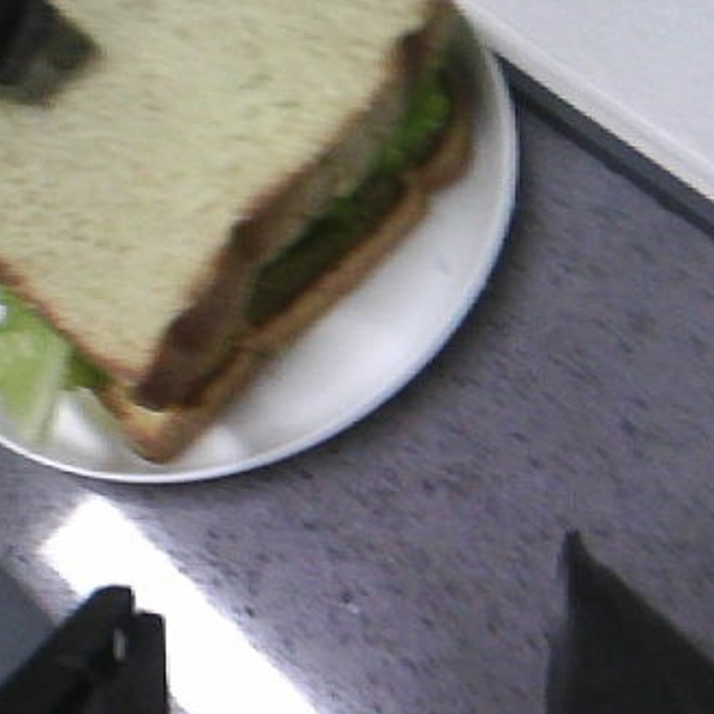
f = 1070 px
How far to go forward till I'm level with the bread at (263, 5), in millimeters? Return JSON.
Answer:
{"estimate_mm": 191}
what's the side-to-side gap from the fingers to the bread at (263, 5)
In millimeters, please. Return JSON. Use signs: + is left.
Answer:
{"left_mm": 22}
